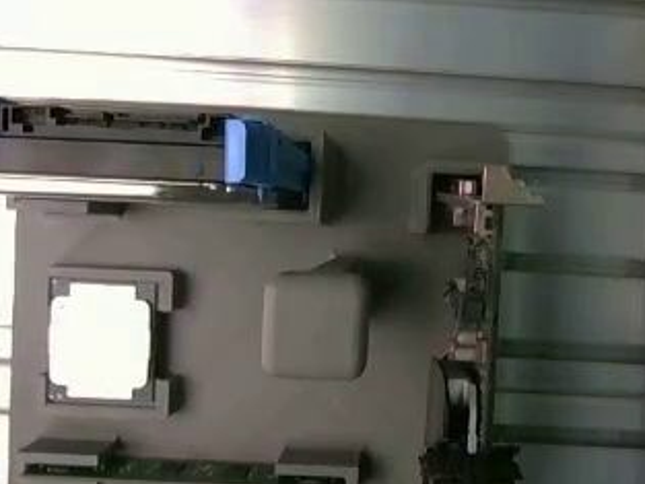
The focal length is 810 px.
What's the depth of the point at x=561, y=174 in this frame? 36.1 cm
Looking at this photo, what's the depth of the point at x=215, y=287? 37.4 cm
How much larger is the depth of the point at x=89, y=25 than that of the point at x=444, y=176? 6.0 cm
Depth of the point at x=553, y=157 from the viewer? 36.1 cm
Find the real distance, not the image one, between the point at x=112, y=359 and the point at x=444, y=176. 16.4 cm
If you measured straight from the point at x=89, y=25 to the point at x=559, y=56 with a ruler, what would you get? 21.5 cm
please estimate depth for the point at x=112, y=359 36.5 cm
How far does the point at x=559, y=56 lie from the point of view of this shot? 35.9 cm
